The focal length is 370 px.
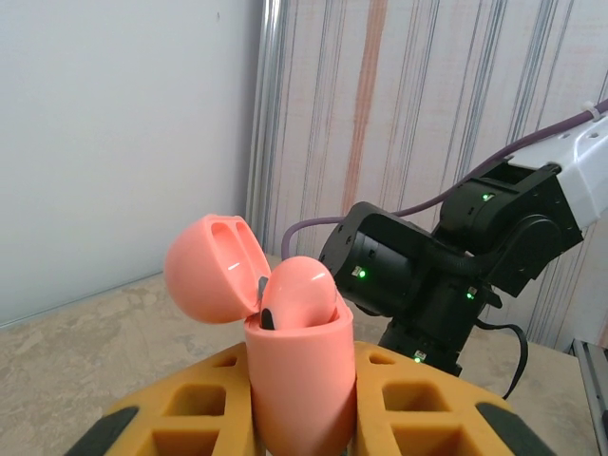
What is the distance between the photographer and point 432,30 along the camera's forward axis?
2.319 ft

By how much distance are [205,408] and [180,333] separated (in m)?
0.52

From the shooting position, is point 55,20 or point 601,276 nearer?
point 55,20

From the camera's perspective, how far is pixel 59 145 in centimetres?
59.8

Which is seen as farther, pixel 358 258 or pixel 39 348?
pixel 39 348

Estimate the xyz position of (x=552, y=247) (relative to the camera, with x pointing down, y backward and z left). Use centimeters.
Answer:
(1.4, -23.6, -16.2)

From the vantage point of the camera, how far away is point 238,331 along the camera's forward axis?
22.51 inches

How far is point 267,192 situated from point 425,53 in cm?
47.8

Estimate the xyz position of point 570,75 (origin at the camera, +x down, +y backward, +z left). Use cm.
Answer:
(-25.0, -61.1, -45.1)

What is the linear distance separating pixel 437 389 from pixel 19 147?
0.68 meters

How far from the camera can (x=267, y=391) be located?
0.214 ft

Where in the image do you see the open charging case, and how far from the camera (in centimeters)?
(299,380), 6.3 centimeters

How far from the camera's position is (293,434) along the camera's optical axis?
6.4cm

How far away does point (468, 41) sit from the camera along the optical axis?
26.72 inches

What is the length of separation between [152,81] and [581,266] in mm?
854

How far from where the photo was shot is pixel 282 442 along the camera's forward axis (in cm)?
6.5

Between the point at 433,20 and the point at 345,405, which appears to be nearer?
the point at 345,405

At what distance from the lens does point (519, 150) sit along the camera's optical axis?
0.962 feet
